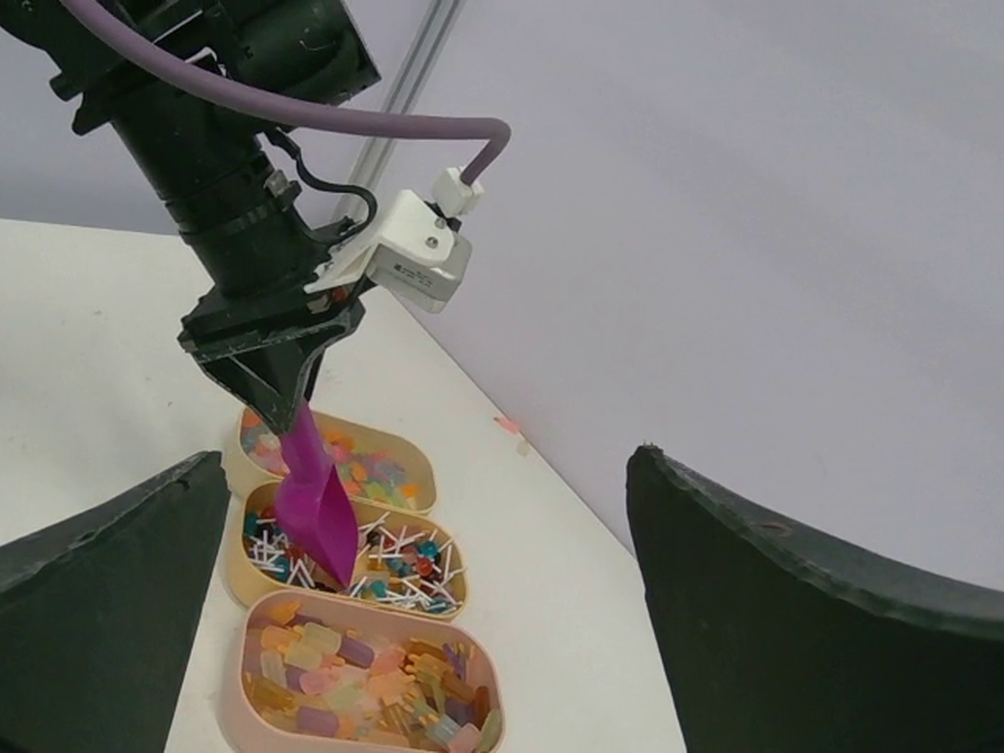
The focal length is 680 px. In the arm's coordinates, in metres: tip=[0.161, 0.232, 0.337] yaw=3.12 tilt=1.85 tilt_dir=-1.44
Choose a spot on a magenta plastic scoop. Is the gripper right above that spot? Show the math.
Magenta plastic scoop: at (311, 502)
Spot straight below the gripper: below the picture
Gap right in the picture ≈ 0.030 m
Gap up in the picture ≈ 0.235 m
Picture right, in the arm's axes = (cos(yaw), sin(yaw)) = (cos(3.12), sin(3.12)) = (-1.000, 0.022)
Picture up, in the arm's axes = (-sin(yaw), cos(yaw)) = (-0.022, -1.000)
Move = gap right × picture right + gap up × picture up = 0.030 × (-1.000, 0.022) + 0.235 × (-0.022, -1.000) = (-0.035, -0.234) m
Target = tip + move = (0.161, 0.232) + (-0.035, -0.234) = (0.126, -0.002) m
Length of the move = √((-0.035)² + (-0.234)²) = 0.237 m
Lined up (within 0.02 m)? 0.237 ≥ 0.02, so no
